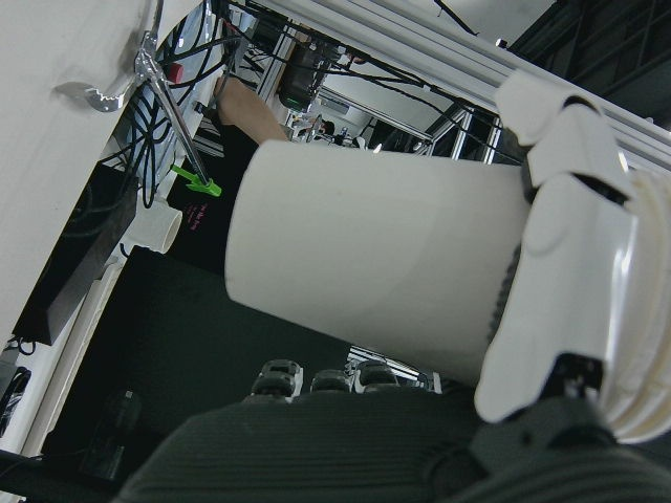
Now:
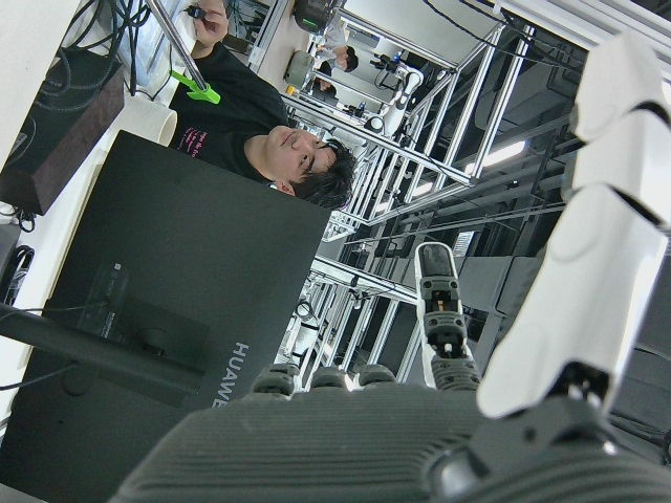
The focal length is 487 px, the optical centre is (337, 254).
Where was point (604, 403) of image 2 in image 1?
on the gripper
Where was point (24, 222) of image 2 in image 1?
[24, 344]
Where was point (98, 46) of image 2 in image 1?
[113, 159]
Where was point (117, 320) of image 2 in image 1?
[127, 454]
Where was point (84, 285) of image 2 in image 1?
[91, 416]
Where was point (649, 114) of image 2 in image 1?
moved
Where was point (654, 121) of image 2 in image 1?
moved
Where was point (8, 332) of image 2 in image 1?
[11, 487]
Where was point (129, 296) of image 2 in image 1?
[141, 426]
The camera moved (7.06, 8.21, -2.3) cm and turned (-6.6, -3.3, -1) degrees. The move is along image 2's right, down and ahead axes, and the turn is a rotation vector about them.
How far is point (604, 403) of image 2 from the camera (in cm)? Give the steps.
In image 1: it moves with the camera, so can't triangulate
Depth by eye ≈ 7.6 cm
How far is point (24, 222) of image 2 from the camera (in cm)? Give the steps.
In image 1: (24, 344)
Lens distortion: small
Without the rotation = (24, 344) rotated by (6.6, 3.3, 1) degrees = (65, 280)
Parallax in y = 280 − 222 = 58 px
Pixels from centre = 280 − 254 = 26 px
Depth = (focal length × move down − pixels from centre × move ahead) / parallax = (487 × 8.21 − 26 × (-2.3)) / 58 = (3998.27 − (-59.8)) / 58 = 4058.07 / 58 = 70.0 cm
